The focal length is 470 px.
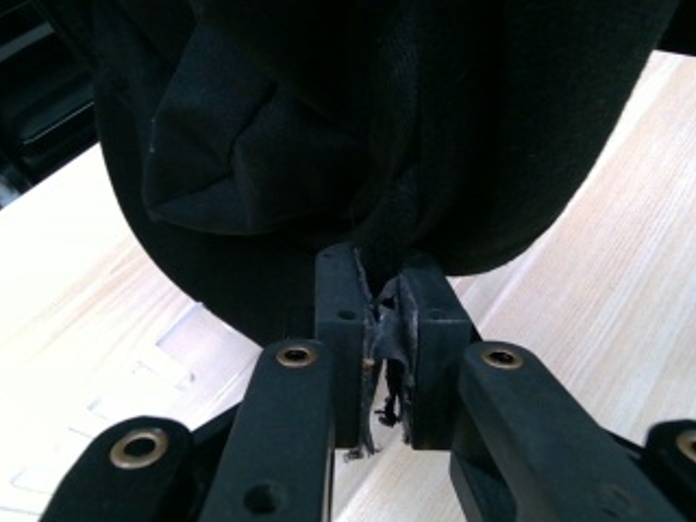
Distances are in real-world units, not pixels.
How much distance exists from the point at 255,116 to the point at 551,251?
237 mm

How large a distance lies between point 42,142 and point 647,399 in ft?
3.49

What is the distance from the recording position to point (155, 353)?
1.005 ft

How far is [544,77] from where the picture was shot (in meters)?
0.09

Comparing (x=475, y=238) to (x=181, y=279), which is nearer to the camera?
(x=475, y=238)

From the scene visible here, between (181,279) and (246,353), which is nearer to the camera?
(181,279)

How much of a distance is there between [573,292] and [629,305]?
3.0 centimetres

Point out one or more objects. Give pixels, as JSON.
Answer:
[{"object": "cloth", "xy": [394, 131]}]

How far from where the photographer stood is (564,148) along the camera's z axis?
0.320 ft

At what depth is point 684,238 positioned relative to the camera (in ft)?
0.97

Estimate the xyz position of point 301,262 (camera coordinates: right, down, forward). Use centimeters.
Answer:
(-1.8, 0.0, 18.0)

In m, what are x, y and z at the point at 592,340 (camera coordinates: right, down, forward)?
(0.135, 0.044, 0.265)

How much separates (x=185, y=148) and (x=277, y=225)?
37 mm

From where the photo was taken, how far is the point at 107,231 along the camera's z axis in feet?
1.27

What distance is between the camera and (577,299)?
0.28 m

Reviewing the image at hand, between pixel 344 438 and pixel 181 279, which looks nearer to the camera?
pixel 344 438

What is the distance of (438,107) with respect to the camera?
95mm

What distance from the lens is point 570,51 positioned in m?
0.08
